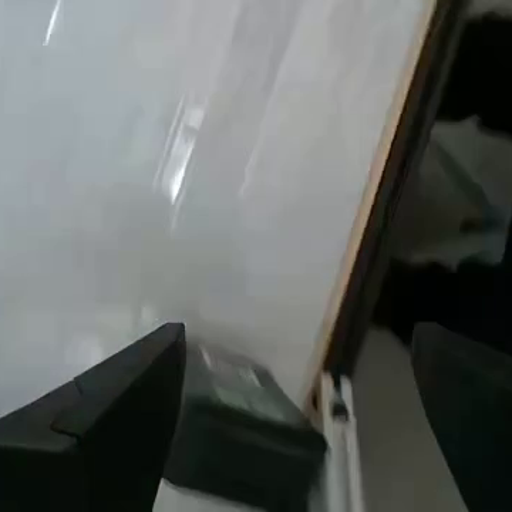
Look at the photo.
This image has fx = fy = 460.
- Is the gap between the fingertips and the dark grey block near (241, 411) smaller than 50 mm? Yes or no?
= no
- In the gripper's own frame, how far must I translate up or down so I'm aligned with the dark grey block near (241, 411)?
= 52 mm down
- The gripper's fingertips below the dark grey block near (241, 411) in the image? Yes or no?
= no
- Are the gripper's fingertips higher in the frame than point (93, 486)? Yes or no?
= yes
